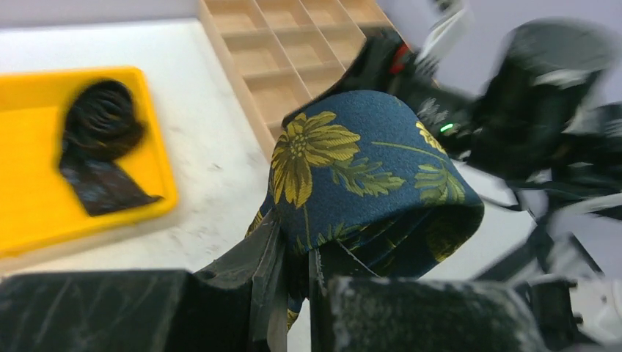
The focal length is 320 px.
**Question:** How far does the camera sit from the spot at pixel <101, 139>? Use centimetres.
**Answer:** That's 44.0 centimetres.

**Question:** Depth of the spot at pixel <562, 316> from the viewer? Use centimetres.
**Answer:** Somewhere near 41.3 centimetres.

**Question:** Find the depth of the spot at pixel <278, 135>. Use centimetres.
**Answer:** 54.9 centimetres, roughly.

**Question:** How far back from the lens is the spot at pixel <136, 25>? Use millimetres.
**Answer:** I'd estimate 611 millimetres.

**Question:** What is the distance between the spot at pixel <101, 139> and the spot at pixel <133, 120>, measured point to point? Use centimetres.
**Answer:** Straight line: 4.9 centimetres.

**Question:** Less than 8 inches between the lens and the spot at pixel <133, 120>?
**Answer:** No

